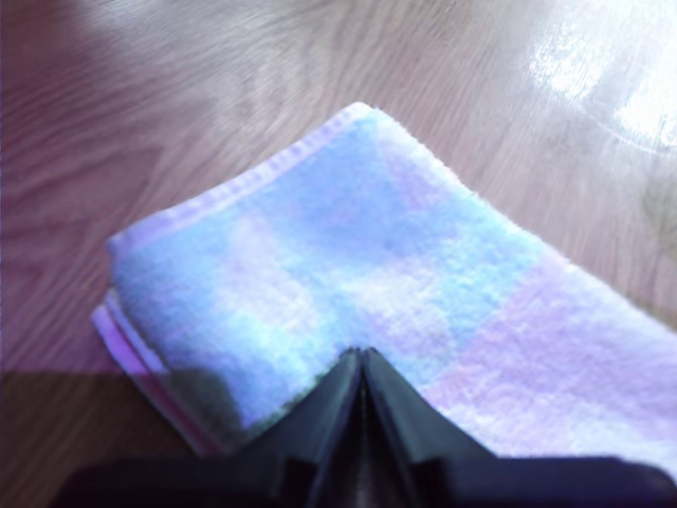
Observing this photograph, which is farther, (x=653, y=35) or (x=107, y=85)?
(x=653, y=35)

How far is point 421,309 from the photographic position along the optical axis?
0.152m

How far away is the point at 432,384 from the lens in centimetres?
14.0

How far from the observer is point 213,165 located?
173mm

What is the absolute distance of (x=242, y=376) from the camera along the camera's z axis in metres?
0.125

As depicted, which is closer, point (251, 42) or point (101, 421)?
point (101, 421)

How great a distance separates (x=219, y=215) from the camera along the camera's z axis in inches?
6.20

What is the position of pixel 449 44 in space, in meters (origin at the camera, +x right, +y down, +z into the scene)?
(0.057, -0.119, 0.267)

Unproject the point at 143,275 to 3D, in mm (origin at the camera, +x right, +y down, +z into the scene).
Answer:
(-58, 5, 137)

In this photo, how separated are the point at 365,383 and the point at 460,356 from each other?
0.042 meters

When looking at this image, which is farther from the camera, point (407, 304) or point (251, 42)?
point (251, 42)

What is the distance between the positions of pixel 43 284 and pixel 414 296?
0.108 m

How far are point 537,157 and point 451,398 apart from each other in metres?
0.139

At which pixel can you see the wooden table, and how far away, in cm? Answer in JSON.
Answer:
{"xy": [160, 95], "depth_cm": 18.6}

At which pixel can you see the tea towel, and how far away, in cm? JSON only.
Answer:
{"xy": [360, 307], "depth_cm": 14.8}

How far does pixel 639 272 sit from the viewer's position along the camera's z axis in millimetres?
199

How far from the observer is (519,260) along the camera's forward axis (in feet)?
0.566

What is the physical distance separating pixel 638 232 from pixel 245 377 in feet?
0.607

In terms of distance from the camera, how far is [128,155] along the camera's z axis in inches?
6.54
